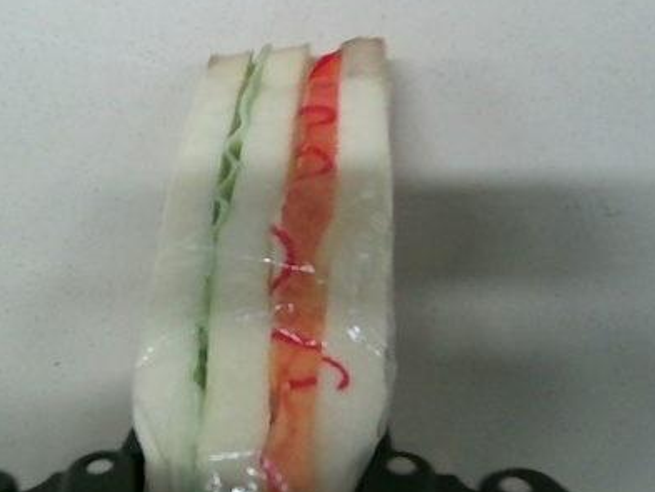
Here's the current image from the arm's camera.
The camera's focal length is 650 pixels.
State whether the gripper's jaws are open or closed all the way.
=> Open, with jaws apart
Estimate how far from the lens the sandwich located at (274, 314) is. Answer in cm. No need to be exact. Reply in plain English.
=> Estimated at 12 cm.
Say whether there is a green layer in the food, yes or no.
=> Yes
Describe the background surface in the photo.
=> A plain, pale grey-white surface
